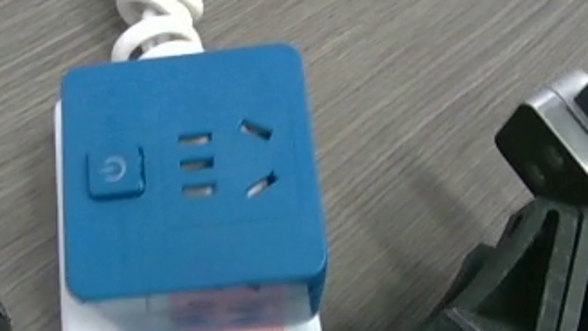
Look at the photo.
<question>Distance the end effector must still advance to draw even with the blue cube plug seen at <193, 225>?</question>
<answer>About 0.025 m.</answer>
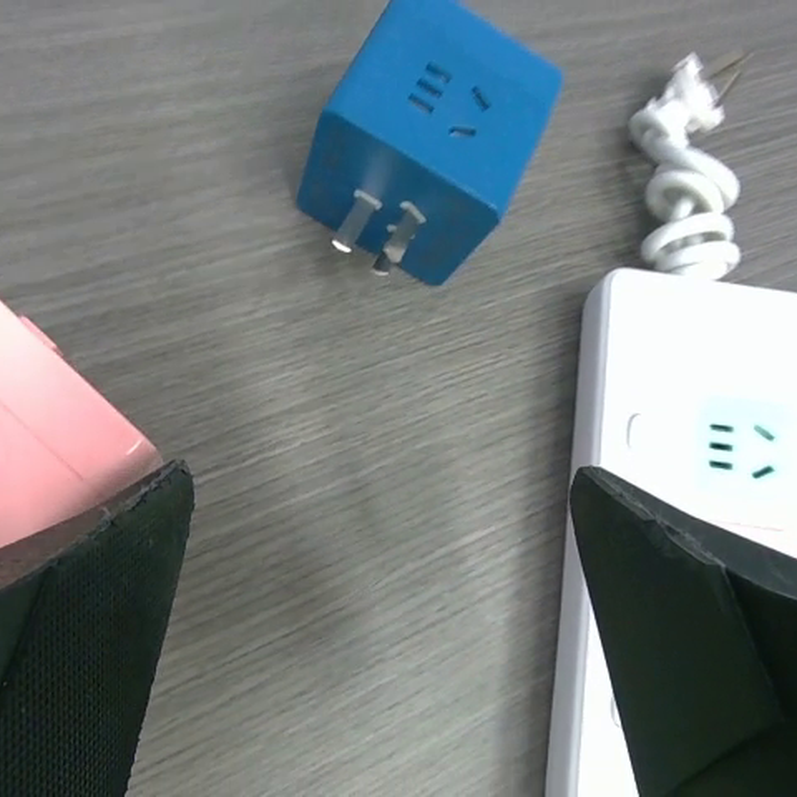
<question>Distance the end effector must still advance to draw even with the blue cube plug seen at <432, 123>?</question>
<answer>About 0.099 m.</answer>
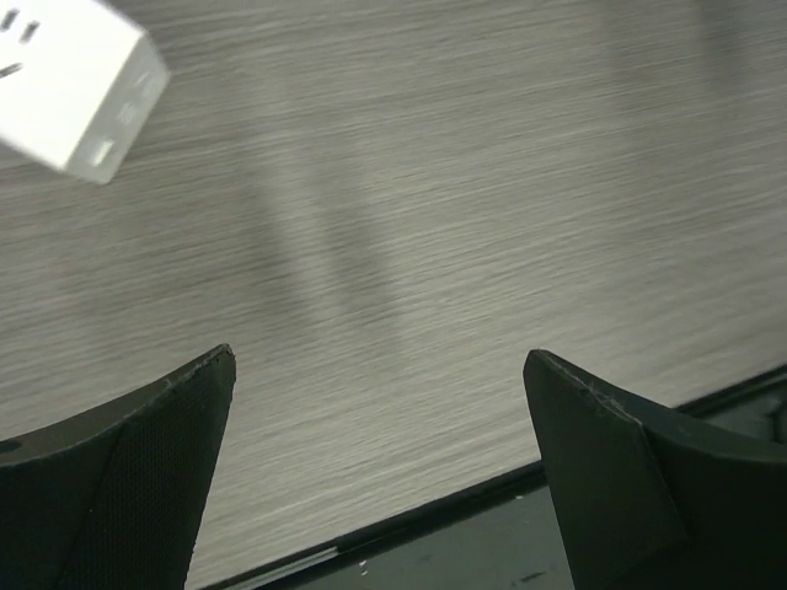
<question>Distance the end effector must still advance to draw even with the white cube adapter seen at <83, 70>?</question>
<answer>About 0.085 m.</answer>
